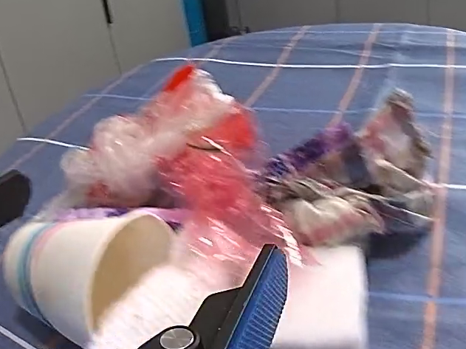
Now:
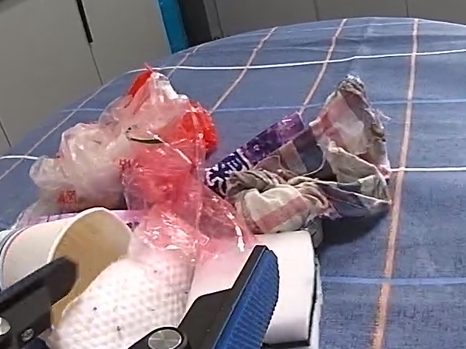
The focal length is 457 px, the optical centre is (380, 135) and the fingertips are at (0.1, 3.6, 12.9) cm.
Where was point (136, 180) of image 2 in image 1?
[183, 184]
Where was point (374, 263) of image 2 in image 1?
[419, 281]
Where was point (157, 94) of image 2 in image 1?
[201, 93]
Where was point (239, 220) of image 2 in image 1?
[288, 232]
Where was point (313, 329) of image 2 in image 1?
[362, 346]
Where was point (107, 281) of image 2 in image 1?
[151, 289]
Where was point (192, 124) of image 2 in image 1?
[236, 126]
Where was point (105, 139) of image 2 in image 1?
[141, 134]
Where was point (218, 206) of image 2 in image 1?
[268, 216]
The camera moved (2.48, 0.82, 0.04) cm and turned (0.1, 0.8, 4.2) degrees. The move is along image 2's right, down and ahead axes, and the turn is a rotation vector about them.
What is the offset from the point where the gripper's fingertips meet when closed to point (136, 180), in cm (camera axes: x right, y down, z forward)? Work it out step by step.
In image 1: (183, 184)
Lens distortion: too large to triangulate
Depth by eye ≈ 19.8 cm
Right of the camera ≈ -11.8 cm
Down from the camera ≈ 2.2 cm
From the fingertips = (right, down, depth) − fingertips = (-11.8, 2.2, 19.8) − (0.1, 3.6, 12.9) = (-11.9, -1.4, 6.9) cm
Would the fingertips close on that exact spot? no
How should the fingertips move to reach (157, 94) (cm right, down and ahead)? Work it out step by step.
In image 1: (201, 93)
Lens distortion: too large to triangulate
Depth by eye ≈ 25.6 cm
Right of the camera ≈ -13.6 cm
Down from the camera ≈ -2.5 cm
From the fingertips = (right, down, depth) − fingertips = (-13.6, -2.5, 25.6) − (0.1, 3.6, 12.9) = (-13.7, -6.1, 12.7) cm
Would the fingertips close on that exact spot? no
